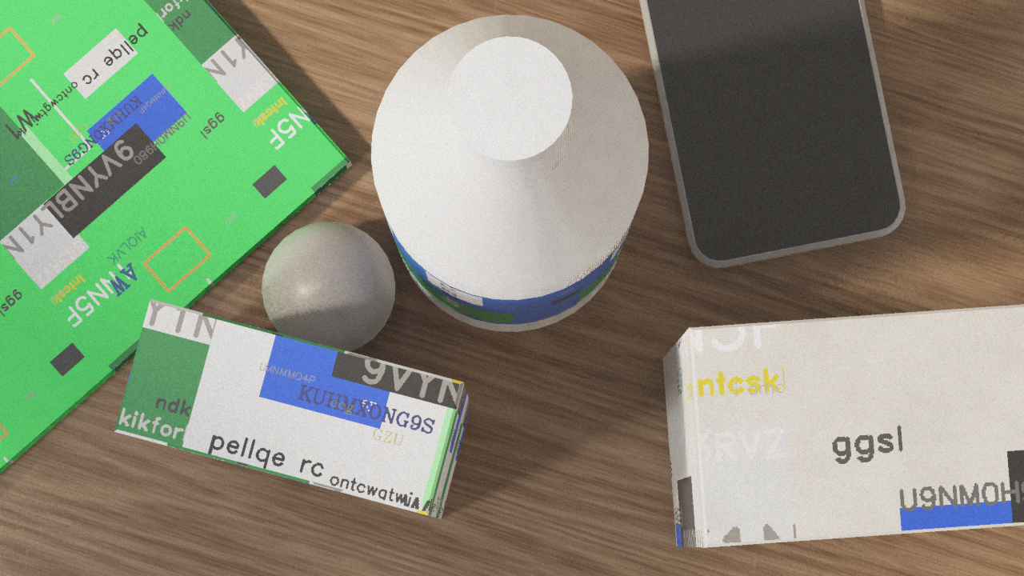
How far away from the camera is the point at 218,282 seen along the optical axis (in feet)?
3.677

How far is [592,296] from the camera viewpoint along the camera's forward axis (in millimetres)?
1113

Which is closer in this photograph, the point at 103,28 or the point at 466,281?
the point at 466,281

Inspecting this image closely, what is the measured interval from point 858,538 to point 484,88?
341 millimetres

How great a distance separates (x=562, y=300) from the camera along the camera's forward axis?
102.0cm

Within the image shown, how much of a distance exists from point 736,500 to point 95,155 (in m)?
0.275

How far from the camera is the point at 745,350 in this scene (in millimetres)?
954

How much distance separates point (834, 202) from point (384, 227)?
0.147m

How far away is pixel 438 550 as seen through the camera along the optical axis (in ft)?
3.660

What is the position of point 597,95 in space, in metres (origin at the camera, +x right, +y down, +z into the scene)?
(0.023, -0.051, 0.912)

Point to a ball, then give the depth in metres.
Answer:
[329, 286], 1.079 metres

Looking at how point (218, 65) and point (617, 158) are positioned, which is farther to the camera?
point (218, 65)

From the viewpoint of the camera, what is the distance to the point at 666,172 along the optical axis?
1125mm

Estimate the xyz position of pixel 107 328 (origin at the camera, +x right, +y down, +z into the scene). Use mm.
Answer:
(-131, 13, 1108)

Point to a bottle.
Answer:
[510,170]

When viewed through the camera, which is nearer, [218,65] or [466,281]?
[466,281]

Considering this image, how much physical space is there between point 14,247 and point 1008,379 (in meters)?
0.340

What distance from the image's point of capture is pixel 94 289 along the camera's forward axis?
1109mm

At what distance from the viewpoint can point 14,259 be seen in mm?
1110
